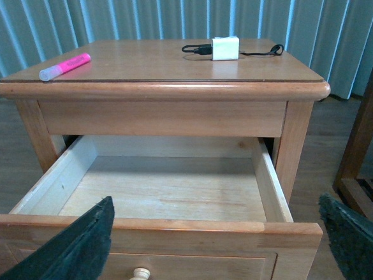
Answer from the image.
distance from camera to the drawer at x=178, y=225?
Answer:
249 mm
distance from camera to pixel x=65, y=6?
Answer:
1459 mm
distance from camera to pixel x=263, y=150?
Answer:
425 mm
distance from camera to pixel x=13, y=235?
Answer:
271 mm
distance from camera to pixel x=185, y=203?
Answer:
425 mm
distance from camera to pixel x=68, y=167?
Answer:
443 mm
